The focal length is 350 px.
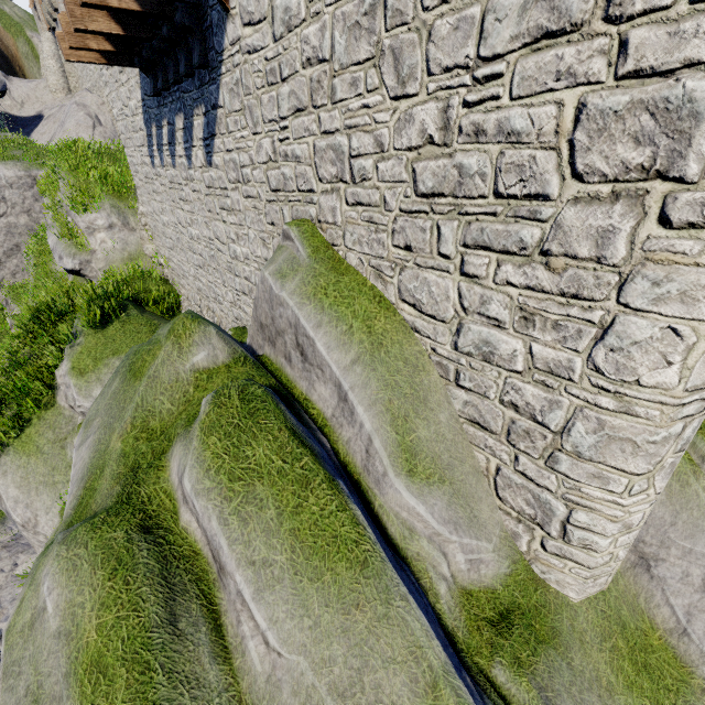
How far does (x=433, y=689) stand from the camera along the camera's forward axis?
107 inches

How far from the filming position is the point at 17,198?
80.1ft

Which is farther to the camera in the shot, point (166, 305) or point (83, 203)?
point (83, 203)

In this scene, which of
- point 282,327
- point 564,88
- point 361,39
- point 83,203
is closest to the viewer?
point 564,88

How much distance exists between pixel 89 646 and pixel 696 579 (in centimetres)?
630

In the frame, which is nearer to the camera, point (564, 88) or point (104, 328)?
point (564, 88)

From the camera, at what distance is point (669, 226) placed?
2.37 m

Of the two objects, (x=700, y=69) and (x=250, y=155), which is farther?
(x=250, y=155)

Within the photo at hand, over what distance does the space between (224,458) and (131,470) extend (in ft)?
4.83

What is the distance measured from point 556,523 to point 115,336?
1406 cm

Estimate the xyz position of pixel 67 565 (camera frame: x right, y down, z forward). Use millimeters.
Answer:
(-2461, 1842, 3047)

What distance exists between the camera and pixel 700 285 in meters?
2.43

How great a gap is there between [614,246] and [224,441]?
3.66 m

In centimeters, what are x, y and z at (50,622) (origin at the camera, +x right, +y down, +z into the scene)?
(-255, 228, 298)

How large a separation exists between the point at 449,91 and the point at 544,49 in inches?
33.4

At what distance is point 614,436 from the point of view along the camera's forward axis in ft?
10.4

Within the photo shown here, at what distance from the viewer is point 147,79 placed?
971cm

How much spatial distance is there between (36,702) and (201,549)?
149 cm

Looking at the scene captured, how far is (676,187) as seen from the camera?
89.8 inches

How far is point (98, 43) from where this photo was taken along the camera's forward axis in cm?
772

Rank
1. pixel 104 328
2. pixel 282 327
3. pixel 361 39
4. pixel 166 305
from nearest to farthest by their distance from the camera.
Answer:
pixel 361 39 < pixel 282 327 < pixel 104 328 < pixel 166 305

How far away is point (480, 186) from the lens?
330cm

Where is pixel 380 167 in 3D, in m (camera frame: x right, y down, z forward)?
(0.33, -2.19, 4.18)
